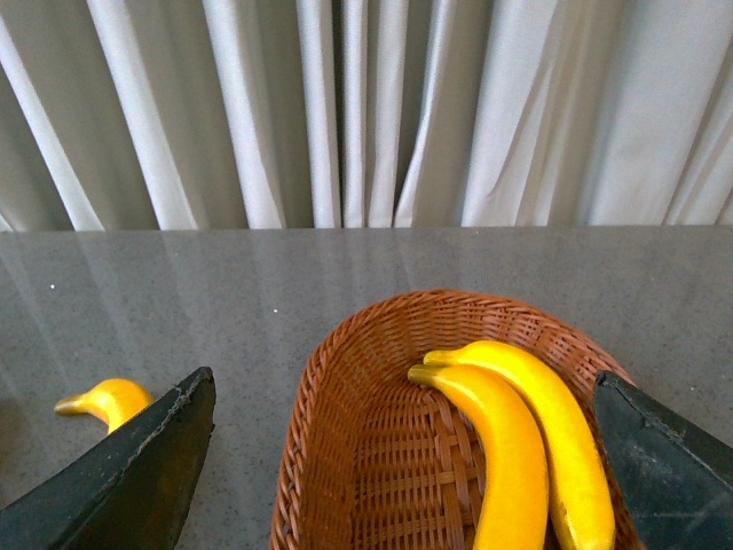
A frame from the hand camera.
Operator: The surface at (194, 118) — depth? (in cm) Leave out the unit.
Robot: 62.5
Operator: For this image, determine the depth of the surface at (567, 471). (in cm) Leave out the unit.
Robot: 28.5
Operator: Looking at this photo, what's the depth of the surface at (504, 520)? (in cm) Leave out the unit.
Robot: 25.1
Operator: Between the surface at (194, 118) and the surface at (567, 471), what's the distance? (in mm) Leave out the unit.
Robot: 606
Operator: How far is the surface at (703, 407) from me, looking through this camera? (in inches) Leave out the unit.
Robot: 15.2
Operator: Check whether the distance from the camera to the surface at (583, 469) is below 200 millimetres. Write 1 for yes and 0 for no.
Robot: 0
